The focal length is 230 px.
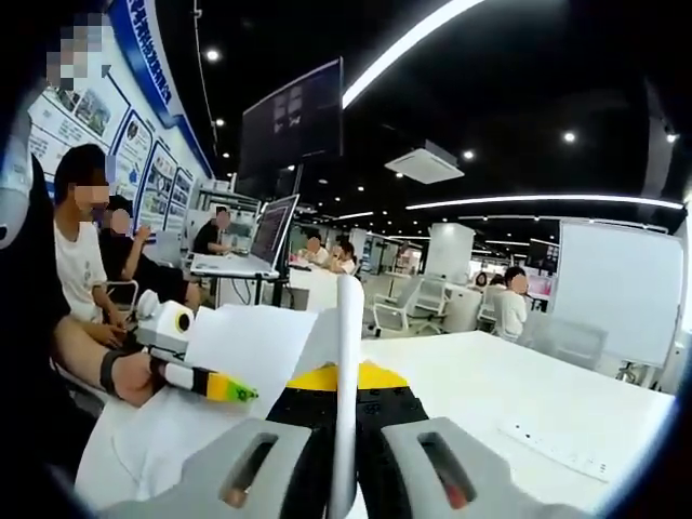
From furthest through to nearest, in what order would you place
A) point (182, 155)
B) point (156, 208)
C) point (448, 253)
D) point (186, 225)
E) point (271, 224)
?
1. point (448, 253)
2. point (186, 225)
3. point (182, 155)
4. point (156, 208)
5. point (271, 224)

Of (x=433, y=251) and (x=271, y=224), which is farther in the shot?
(x=433, y=251)

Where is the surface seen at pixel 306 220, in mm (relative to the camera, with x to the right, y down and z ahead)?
(-895, -956, 4976)

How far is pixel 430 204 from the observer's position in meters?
4.67

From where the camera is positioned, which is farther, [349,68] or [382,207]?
[382,207]

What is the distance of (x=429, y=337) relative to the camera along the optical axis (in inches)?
29.63

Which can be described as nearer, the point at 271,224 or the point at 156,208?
the point at 271,224

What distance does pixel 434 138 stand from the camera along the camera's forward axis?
9.042 ft

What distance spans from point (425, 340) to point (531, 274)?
2.42 m

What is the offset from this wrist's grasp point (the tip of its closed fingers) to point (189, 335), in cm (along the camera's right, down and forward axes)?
(-21.0, 3.7, 10.0)

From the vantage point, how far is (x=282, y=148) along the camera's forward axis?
0.71 metres

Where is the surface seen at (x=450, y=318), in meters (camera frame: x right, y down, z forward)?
(1.644, 0.883, 3.277)

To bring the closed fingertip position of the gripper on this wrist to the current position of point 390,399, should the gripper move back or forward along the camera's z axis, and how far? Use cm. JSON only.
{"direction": "back", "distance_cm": 5.2}

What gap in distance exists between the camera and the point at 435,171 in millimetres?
3071

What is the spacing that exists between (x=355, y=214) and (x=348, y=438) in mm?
4937

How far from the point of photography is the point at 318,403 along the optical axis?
0.07m

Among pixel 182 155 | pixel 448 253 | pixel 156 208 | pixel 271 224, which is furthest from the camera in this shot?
pixel 448 253

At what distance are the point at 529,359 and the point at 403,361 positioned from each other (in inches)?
20.10

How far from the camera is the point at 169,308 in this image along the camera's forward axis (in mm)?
211

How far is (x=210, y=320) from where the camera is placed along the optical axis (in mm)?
260

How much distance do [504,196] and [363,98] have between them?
10.242 feet

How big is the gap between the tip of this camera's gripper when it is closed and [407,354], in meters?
0.52

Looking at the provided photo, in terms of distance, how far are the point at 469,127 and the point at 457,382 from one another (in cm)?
302.5

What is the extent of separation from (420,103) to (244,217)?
404.0 cm

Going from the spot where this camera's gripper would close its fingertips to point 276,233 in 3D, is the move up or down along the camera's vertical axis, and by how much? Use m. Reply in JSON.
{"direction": "up", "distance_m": 0.150}

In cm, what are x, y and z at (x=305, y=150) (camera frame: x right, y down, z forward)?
(-12.9, -35.1, 64.5)

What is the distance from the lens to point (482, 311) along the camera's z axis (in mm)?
3158
